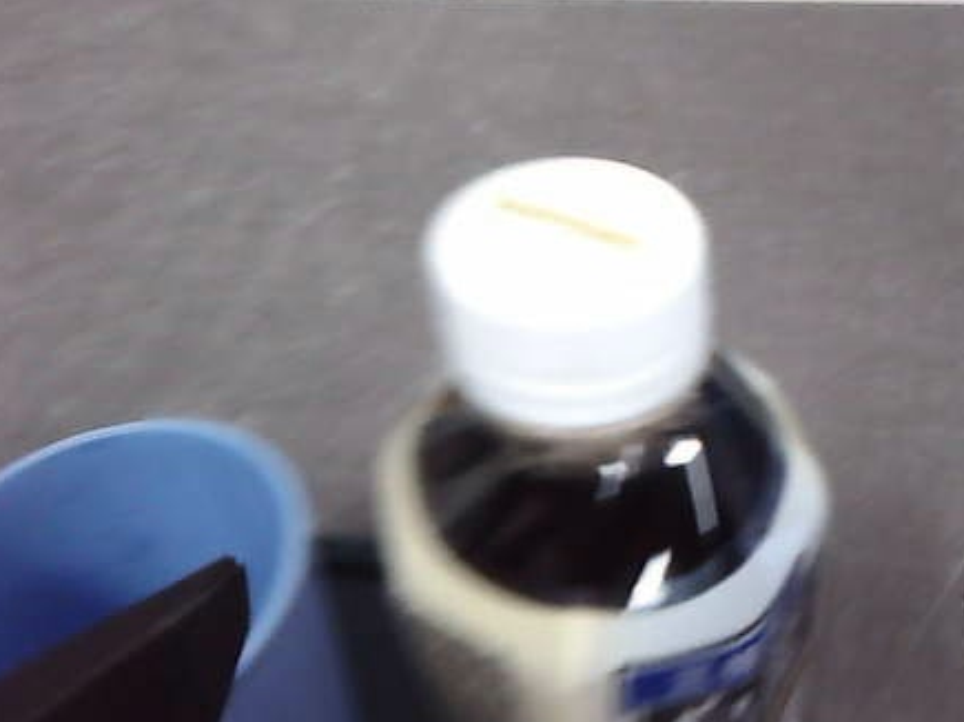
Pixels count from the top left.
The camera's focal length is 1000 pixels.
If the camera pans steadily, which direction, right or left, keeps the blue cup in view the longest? left
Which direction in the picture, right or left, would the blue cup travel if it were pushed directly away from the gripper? left
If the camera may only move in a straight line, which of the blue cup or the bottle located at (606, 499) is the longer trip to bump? the blue cup
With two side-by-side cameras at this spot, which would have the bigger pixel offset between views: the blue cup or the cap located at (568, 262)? the cap
